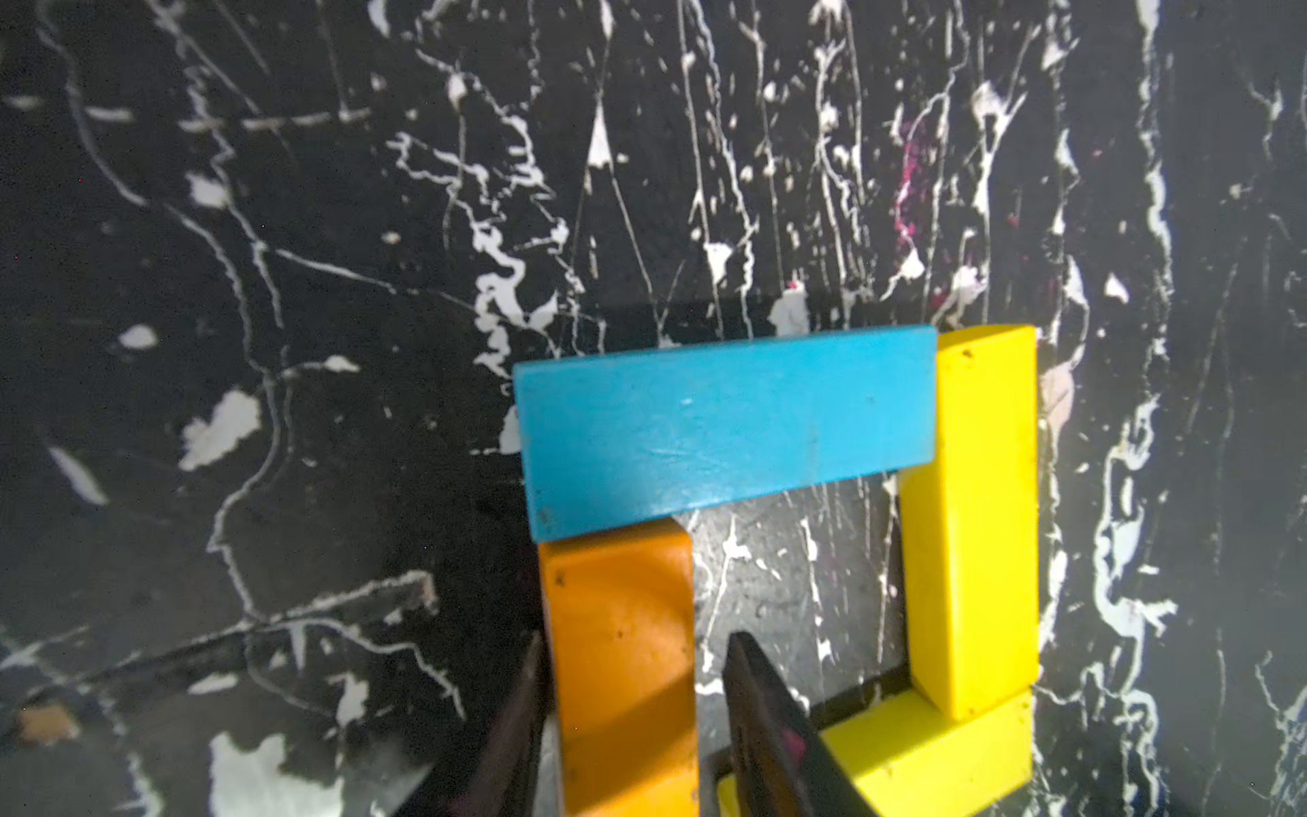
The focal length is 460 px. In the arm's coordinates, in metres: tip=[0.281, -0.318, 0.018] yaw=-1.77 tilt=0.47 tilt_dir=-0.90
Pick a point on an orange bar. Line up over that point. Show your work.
Orange bar: pixel (621, 664)
Where the gripper would land: (640, 658)
Gap right in the picture ≈ -0.008 m
Gap up in the picture ≈ 0.010 m
Picture right, in the arm's axes = (cos(yaw), sin(yaw)) = (cos(-1.77), sin(-1.77)) = (-0.198, -0.980)
Picture up, in the arm's axes = (-sin(yaw), cos(yaw)) = (0.980, -0.198)
Move = gap right × picture right + gap up × picture up = -0.008 × (-0.198, -0.980) + 0.010 × (0.980, -0.198) = (0.011, 0.006) m
New position = tip + move = (0.281, -0.318) + (0.011, 0.006) = (0.292, -0.312) m
Length of the move = √(0.011² + 0.006²) = 0.013 m
Lined up before moving (within 0.02 m)? 0.013 < 0.02, so yes
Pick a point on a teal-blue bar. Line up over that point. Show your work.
Teal-blue bar: pixel (725, 423)
Where the gripper would land: (640, 658)
Gap right in the picture ≈ 0.014 m
Gap up in the picture ≈ 0.047 m
Picture right, in the arm's axes = (cos(yaw), sin(yaw)) = (cos(-1.77), sin(-1.77)) = (-0.198, -0.980)
Picture up, in the arm's axes = (-sin(yaw), cos(yaw)) = (0.980, -0.198)
Move = gap right × picture right + gap up × picture up = 0.014 × (-0.198, -0.980) + 0.047 × (0.980, -0.198) = (0.043, -0.023) m
New position = tip + move = (0.281, -0.318) + (0.043, -0.023) = (0.324, -0.341) m
Length of the move = √(0.043² + (-0.023)²) = 0.049 m
Lined up before moving (within 0.02 m)? 0.049 ≥ 0.02, so no
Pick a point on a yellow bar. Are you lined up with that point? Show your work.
Yellow bar: pixel (973, 509)
Where the gripper would land: (640, 658)
Gap right in the picture ≈ 0.077 m
Gap up in the picture ≈ 0.025 m
Picture right, in the arm's axes = (cos(yaw), sin(yaw)) = (cos(-1.77), sin(-1.77)) = (-0.198, -0.980)
Picture up, in the arm's axes = (-sin(yaw), cos(yaw)) = (0.980, -0.198)
Move = gap right × picture right + gap up × picture up = 0.077 × (-0.198, -0.980) + 0.025 × (0.980, -0.198) = (0.009, -0.080) m
New position = tip + move = (0.281, -0.318) + (0.009, -0.080) = (0.290, -0.398) m
Length of the move = √(0.009² + (-0.080)²) = 0.081 m
Lined up (within 0.02 m)? 0.081 ≥ 0.02, so no
